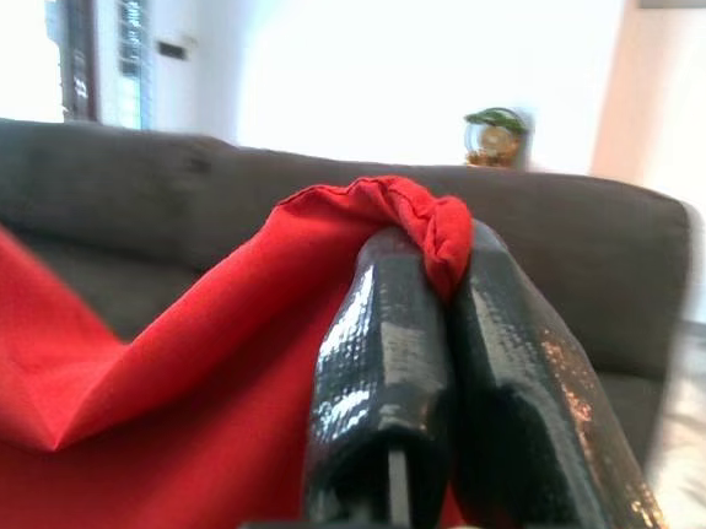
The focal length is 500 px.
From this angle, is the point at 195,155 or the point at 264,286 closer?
the point at 264,286

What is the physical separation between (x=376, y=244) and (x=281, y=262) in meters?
0.02

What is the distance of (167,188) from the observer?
767 millimetres

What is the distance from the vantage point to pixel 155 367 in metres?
0.09

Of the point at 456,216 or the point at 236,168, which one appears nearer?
the point at 456,216

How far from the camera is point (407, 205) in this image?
0.08 meters

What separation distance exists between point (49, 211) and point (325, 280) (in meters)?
0.90

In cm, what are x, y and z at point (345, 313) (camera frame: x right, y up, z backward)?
(-0.1, -0.6, -6.2)

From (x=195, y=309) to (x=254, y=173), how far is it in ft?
2.18

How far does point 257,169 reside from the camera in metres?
0.73

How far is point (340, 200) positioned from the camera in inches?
3.46

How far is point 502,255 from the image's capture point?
2.75 inches

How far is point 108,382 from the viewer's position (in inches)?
3.35

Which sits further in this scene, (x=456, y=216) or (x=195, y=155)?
(x=195, y=155)

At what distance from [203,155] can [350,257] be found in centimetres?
75.5

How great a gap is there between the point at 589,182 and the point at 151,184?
644 mm

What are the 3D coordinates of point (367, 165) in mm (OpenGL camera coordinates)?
(21, 142, -706)

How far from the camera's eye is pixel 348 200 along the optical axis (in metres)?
0.09

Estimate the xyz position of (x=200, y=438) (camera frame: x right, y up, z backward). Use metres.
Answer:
(-0.029, -0.033, -0.093)

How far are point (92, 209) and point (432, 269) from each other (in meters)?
0.86

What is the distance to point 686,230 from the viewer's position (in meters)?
0.59
